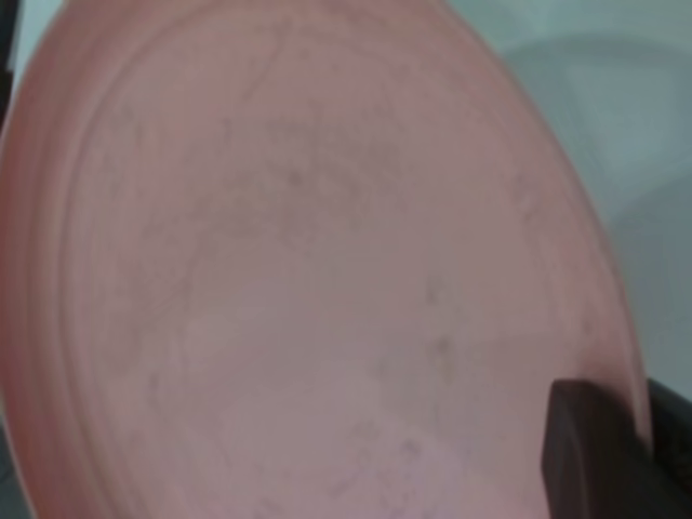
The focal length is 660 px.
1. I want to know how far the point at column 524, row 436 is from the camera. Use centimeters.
Around 14.2 centimeters.
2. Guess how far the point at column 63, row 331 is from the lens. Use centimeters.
Around 23.2 centimeters.
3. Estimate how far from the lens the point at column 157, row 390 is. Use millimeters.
Around 210 millimeters.
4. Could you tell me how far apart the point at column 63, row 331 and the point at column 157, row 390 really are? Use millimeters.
Around 48 millimeters.
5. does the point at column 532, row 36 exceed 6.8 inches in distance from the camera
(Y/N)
Y.
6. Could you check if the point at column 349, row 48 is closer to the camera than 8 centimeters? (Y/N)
N.
